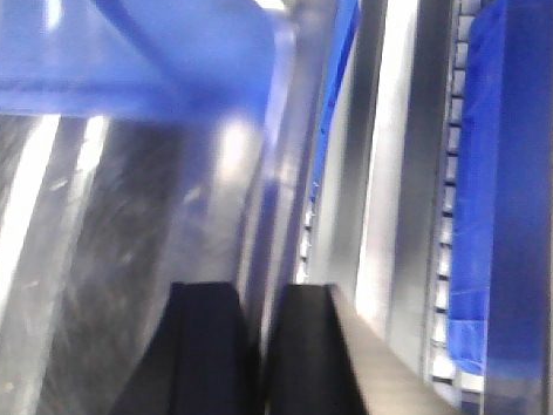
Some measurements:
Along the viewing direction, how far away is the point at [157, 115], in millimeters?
about 249 millimeters
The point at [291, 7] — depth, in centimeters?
about 23.0 centimeters
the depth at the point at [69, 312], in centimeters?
about 23.3 centimeters
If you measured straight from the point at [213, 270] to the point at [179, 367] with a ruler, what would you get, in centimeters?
about 14.1 centimeters
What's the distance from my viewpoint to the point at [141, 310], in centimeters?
about 23.0 centimeters
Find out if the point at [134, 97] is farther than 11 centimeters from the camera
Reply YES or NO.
YES
